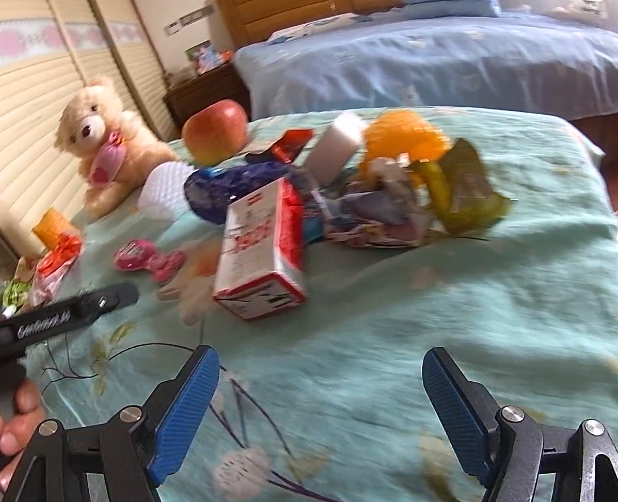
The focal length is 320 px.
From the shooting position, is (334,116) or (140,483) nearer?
(140,483)

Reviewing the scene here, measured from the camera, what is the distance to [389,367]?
144mm

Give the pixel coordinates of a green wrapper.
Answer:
[466, 192]

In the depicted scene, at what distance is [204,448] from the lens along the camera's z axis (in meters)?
0.137

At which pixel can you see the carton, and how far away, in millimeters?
[260,246], 185 millimeters

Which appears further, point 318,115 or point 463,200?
point 318,115

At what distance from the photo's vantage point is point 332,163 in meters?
0.242

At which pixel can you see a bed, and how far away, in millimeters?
(456, 55), 479 millimeters

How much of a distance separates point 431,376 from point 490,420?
0.035 m

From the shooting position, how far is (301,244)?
0.699 ft

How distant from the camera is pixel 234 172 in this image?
0.245 metres

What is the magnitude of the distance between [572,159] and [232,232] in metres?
0.295

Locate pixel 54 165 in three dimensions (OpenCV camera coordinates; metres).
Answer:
(-0.720, -0.250, 0.663)

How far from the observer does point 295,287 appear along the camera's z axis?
0.577 ft

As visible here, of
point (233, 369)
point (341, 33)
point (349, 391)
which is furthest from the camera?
point (341, 33)

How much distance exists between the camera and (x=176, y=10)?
5.704 feet

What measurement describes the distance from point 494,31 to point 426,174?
2.179 ft

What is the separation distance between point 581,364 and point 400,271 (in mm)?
115

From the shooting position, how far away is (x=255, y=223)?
0.675ft

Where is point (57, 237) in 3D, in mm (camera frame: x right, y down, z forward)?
(-379, -26, 369)
